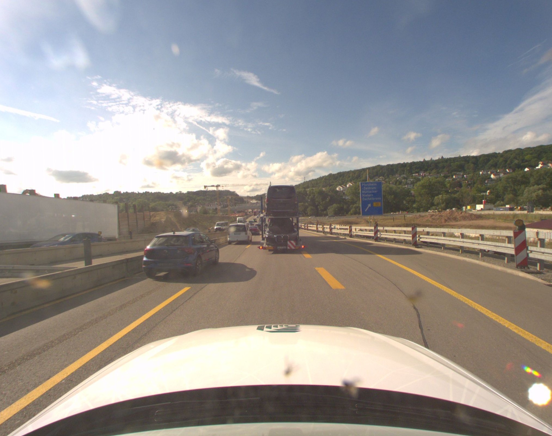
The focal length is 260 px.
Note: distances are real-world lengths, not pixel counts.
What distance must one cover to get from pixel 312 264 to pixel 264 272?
2.35 meters

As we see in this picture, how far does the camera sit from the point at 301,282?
276 inches

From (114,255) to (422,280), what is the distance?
16551 millimetres

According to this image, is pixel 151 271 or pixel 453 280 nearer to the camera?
pixel 453 280

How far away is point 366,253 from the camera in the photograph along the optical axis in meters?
13.3

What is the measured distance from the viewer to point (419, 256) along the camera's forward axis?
11470 mm

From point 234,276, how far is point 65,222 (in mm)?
19001

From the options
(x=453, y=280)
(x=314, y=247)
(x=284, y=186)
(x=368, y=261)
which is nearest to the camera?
(x=453, y=280)

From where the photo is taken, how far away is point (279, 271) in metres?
8.76

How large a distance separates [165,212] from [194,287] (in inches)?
2405

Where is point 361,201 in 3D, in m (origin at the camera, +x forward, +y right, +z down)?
(23.70, 7.64, -1.42)

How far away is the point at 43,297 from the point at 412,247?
15485mm

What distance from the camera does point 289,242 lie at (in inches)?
556

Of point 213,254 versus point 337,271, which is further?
point 213,254

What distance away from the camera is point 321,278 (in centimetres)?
741

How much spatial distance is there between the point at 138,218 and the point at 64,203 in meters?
31.8

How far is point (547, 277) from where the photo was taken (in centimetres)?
675

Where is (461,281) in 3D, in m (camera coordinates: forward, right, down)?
(6.64, 4.69, 1.58)

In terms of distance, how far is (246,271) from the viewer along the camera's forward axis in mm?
8954

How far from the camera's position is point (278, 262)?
36.0 ft

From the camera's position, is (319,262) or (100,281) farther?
(319,262)

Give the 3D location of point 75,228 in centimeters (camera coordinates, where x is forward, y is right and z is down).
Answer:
(2095, -1597, 87)

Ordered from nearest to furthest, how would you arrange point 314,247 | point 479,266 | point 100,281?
point 100,281 → point 479,266 → point 314,247
